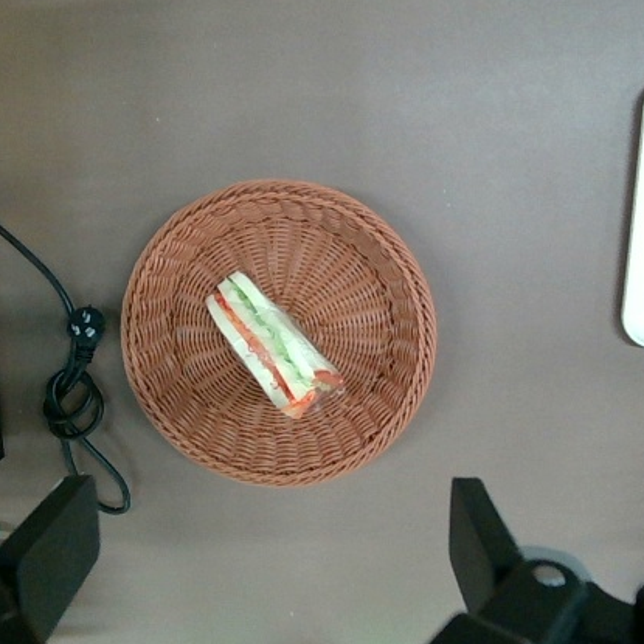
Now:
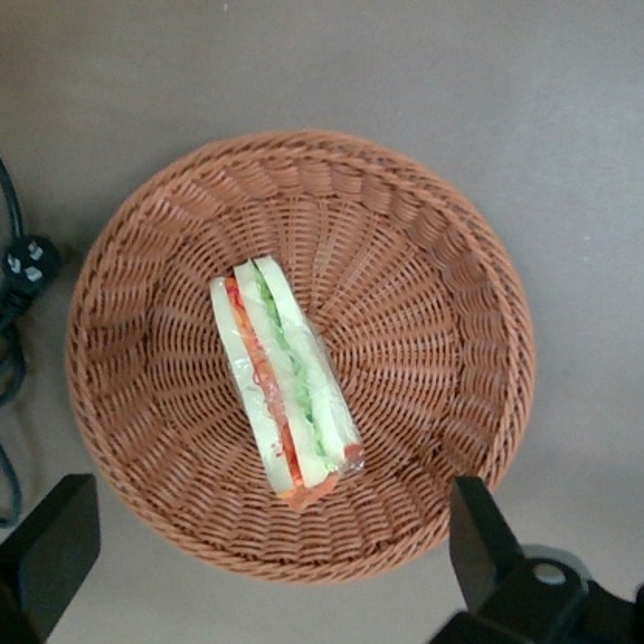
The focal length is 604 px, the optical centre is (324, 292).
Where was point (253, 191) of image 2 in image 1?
[214, 233]
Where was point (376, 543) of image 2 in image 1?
[369, 437]
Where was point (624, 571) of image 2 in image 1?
[553, 410]
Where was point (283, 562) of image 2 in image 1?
[312, 469]
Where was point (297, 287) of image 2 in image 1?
[263, 285]
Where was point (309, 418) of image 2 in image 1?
[288, 360]
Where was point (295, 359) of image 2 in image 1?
[270, 329]
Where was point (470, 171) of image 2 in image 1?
[352, 172]
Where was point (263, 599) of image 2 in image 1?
[313, 508]
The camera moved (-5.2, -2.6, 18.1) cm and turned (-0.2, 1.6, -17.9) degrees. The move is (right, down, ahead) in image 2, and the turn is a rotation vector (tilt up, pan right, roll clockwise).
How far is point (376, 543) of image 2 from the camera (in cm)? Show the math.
Match in image 1: (369, 437)
Lens distortion: small
With the camera's turn undone = (369, 437) rotated by (0.2, -1.6, 17.9) degrees = (306, 439)
Parallax in y = 439 − 543 = -104 px
Pixels from centre = 439 − 292 = 147 px
Depth = (focal length × move down − pixels from centre × move ahead) / parallax = (604 × (-2.6) − 147 × 18.1) / (-104) = (-1570.4 − 2660.7) / (-104) = -4231.1 / (-104) = 40.7 cm
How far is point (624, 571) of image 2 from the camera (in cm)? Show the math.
Match in image 1: (553, 410)
Lens distortion: small
With the camera's turn undone = (553, 410) rotated by (0.2, -1.6, 17.9) degrees = (488, 468)
Parallax in x = 488 − 624 = -136 px
Pixels from centre = 488 − 324 = 164 px
Depth = (focal length × move right − pixels from centre × move ahead) / parallax = (604 × (-5.2) − 164 × 18.1) / (-136) = (-3140.8 − 2968.4) / (-136) = -6109.2 / (-136) = 44.9 cm
